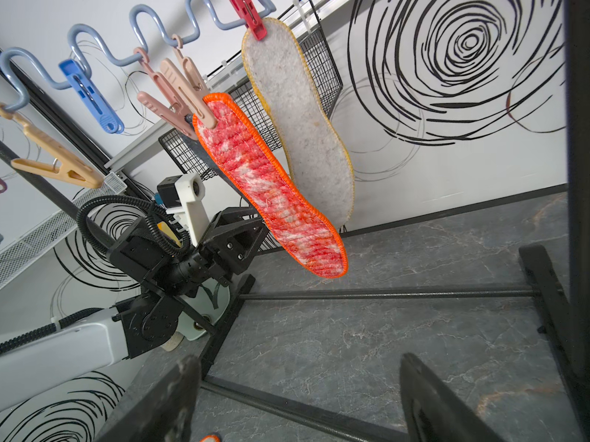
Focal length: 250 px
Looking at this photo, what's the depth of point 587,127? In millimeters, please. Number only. 109
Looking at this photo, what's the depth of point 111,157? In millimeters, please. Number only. 758
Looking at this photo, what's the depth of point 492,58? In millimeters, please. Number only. 361
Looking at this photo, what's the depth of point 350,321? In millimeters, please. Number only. 424
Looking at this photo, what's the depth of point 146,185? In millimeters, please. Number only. 802
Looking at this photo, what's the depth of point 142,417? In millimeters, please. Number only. 64
